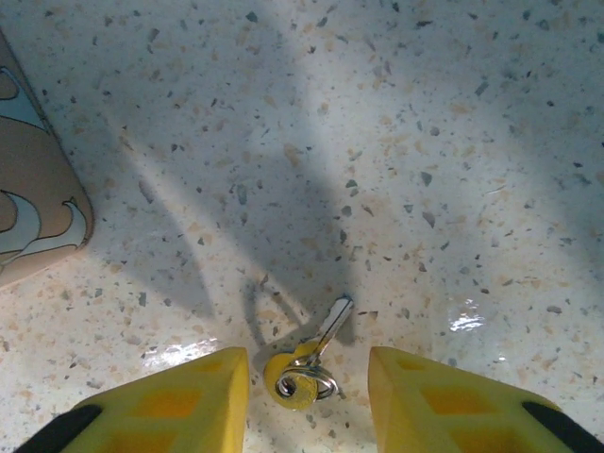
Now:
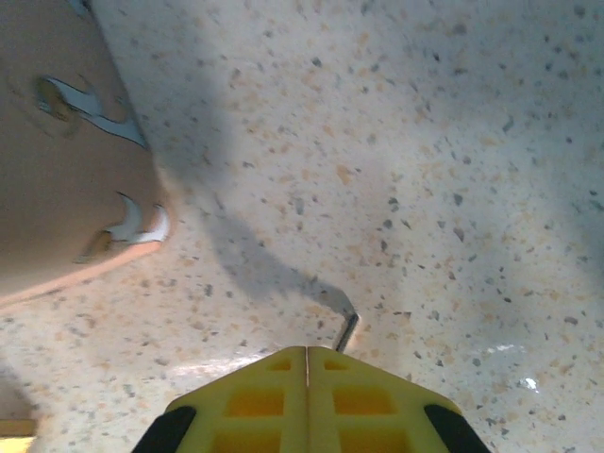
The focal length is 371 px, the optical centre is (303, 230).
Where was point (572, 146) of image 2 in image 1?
[554, 111]
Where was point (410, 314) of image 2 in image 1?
[376, 313]
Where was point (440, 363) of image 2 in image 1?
hidden
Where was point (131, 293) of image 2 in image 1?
[50, 308]
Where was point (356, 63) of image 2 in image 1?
[299, 16]
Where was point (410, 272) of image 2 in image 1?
[374, 265]
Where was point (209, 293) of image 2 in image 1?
[143, 303]
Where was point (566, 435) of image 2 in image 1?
hidden
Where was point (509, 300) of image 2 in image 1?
[486, 291]
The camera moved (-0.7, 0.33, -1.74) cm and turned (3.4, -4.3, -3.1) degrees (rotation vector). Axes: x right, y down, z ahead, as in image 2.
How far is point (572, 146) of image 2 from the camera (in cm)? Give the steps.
Match in image 1: (554, 111)
Lens distortion: small
Without the rotation = (554, 111) rotated by (-3.4, 4.3, 3.1) degrees = (598, 144)
Disparity in x = 598 - 572 = 26 px
Pixels from centre = 598 - 303 = 295 px
Depth = (focal length * move right - pixels from centre * move ahead) / disparity = (371 * (-0.7) - 295 * (-1.74)) / 26 = (-259.7 - (-513.3)) / 26 = 253.6 / 26 = 9.8 cm
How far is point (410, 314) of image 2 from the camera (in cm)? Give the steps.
Match in image 1: (376, 313)
Lens distortion: small
Without the rotation = (376, 313) rotated by (-3.4, 4.3, 3.1) degrees = (401, 343)
Disparity in y = 343 - 314 = 29 px
Pixels from centre = 343 - 230 = 113 px
Depth = (focal length * move down - pixels from centre * move ahead) / disparity = (371 * 0.33 - 113 * (-1.74)) / 29 = (122.43 - (-196.62)) / 29 = 319.05 / 29 = 11.0 cm
